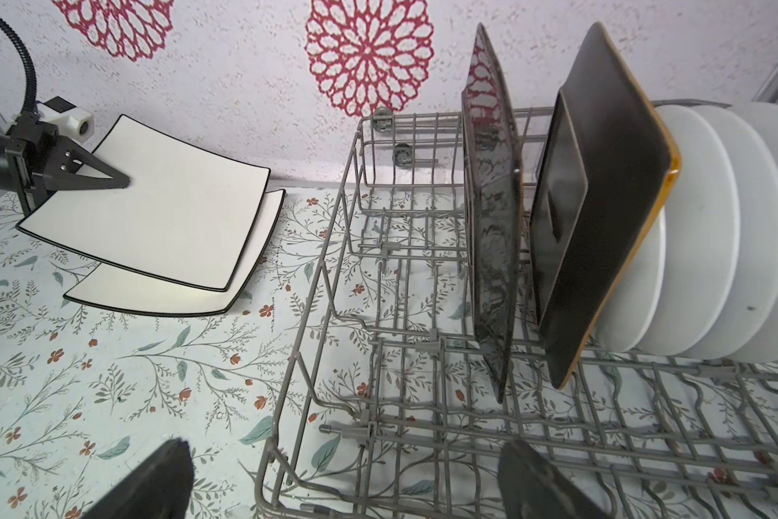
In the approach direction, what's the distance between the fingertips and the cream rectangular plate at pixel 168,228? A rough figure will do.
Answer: The cream rectangular plate at pixel 168,228 is 0.34 m ahead.
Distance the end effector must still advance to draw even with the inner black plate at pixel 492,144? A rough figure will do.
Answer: 0.12 m or so.
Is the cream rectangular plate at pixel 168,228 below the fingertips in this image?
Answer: No.
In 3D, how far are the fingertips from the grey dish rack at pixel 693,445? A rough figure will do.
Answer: About 0.30 m straight-line.
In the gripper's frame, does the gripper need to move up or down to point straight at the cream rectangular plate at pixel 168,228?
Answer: In the end effector's frame, pointing straight at the cream rectangular plate at pixel 168,228 requires the gripper to move down.
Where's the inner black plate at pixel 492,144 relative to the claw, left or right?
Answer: Right, no doubt.
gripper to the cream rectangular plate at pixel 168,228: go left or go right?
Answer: That's left.
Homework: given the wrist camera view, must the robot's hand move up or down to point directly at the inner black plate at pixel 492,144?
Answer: The answer is up.
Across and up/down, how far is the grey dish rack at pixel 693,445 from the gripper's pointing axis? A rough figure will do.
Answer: Aligning the claw with the grey dish rack at pixel 693,445 in the gripper's own frame takes 0.25 m right and 0.13 m down.
